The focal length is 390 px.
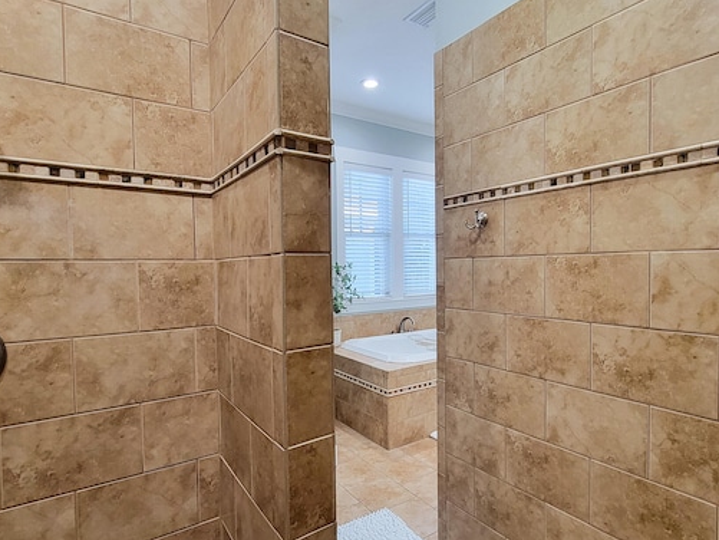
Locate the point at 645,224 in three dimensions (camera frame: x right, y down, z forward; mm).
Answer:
(754, -120, 1041)

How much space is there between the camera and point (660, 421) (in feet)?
3.36

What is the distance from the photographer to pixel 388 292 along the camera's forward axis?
14.4 ft

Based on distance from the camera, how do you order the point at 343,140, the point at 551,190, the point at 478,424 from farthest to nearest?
1. the point at 343,140
2. the point at 478,424
3. the point at 551,190

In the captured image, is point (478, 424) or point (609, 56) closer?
point (609, 56)

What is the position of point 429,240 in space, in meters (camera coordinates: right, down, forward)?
(0.86, -0.36, 4.77)

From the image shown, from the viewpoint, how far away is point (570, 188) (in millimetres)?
1206

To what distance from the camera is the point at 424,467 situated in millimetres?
2668

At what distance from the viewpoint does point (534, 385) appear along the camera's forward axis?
51.8 inches

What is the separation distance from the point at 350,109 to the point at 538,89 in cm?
302

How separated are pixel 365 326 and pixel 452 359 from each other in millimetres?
2542

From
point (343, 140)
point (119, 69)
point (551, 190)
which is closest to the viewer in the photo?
point (119, 69)

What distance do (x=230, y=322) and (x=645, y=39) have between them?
4.41ft

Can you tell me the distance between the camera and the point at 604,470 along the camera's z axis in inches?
44.8

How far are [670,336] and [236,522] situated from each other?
1.27 meters

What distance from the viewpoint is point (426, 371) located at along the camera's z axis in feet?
10.0

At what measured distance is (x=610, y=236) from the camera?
111 cm

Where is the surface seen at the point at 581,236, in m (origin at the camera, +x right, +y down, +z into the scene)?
(0.67, -0.10, 1.18)

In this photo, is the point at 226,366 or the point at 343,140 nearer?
the point at 226,366

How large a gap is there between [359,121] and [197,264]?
340 cm

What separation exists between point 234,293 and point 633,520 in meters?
1.25

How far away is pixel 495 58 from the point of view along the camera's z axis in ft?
4.62
